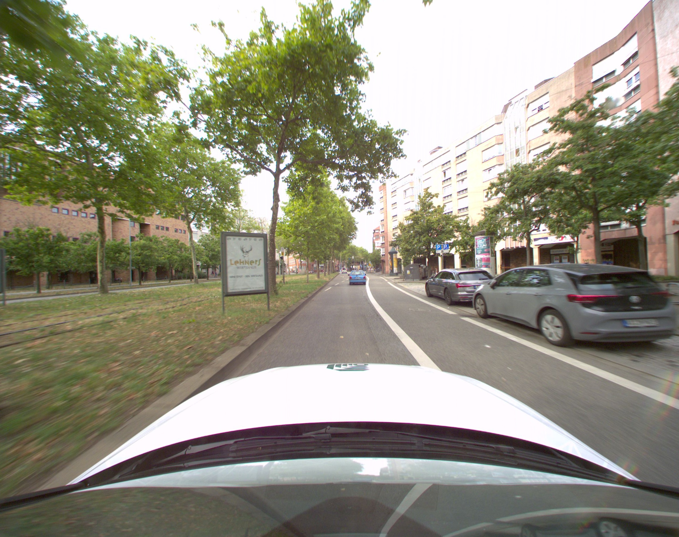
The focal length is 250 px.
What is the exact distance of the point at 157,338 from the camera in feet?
16.1

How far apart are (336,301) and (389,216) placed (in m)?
48.8

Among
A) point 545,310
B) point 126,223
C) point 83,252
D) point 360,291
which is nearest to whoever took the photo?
point 545,310

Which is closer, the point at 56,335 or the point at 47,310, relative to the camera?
the point at 56,335

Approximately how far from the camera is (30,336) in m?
6.00

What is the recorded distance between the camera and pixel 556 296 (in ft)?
16.1

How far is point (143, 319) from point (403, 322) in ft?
25.7

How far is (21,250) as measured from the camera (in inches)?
888

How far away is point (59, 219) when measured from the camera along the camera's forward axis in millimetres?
39676

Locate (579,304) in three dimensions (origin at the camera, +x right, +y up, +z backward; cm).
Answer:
(414, -66, -448)

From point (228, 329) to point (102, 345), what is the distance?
2.08m

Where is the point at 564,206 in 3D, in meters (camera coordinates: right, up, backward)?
(13.40, 3.62, -15.42)

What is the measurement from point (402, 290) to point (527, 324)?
1149 centimetres

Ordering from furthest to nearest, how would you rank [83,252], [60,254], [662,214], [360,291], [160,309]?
[83,252] > [60,254] > [662,214] > [360,291] > [160,309]

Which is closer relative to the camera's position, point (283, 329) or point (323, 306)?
point (283, 329)

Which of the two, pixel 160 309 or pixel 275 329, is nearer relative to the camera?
pixel 275 329

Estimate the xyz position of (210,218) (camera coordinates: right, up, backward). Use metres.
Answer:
(-14.58, 5.28, -27.76)

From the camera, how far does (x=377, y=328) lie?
6.49m

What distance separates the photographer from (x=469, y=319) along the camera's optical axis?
7.43 m

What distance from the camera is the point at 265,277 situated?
848 cm

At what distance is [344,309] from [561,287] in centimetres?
643

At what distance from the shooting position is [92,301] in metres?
13.6

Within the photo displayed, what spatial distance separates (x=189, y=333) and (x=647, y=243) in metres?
31.3
